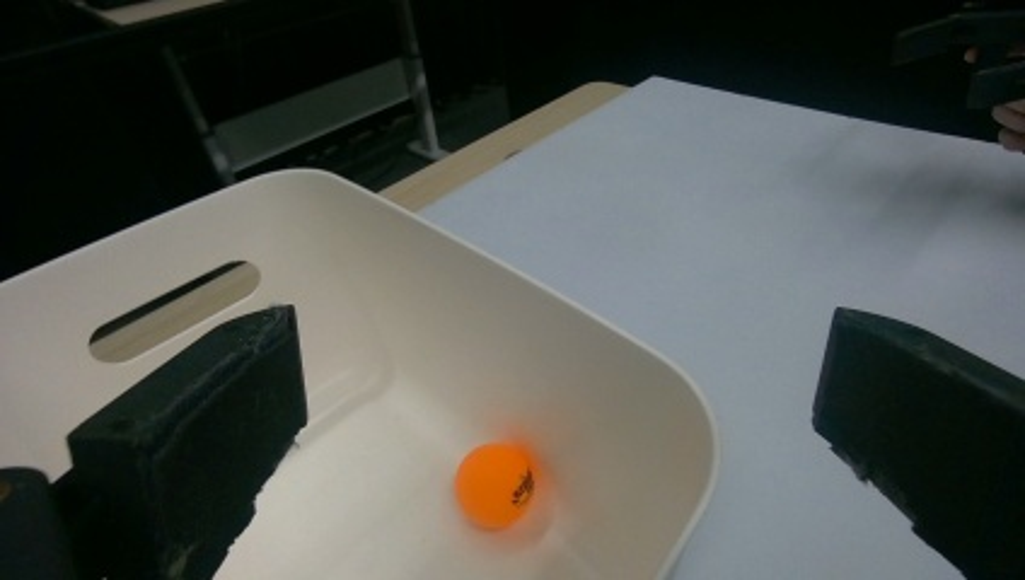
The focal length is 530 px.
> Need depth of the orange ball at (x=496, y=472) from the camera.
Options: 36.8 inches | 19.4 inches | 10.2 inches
10.2 inches
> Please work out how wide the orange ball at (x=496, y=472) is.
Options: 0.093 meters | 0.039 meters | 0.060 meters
0.039 meters
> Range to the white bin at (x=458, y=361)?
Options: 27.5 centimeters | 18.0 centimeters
27.5 centimeters
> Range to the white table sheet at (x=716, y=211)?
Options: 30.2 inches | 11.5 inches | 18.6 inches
18.6 inches
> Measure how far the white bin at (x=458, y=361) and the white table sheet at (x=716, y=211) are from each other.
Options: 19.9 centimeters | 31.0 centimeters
31.0 centimeters
